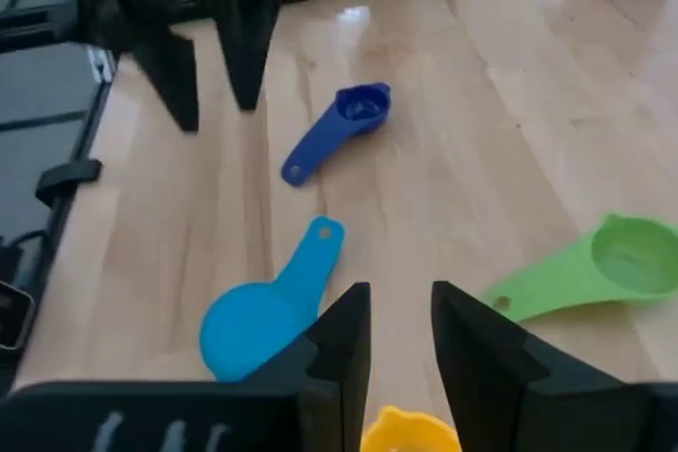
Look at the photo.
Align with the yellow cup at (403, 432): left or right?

Right

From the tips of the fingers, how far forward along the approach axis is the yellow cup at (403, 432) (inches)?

2.7 in

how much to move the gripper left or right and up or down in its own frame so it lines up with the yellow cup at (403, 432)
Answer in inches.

Right 0.5 in, down 4.8 in

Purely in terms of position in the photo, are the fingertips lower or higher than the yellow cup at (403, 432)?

Higher

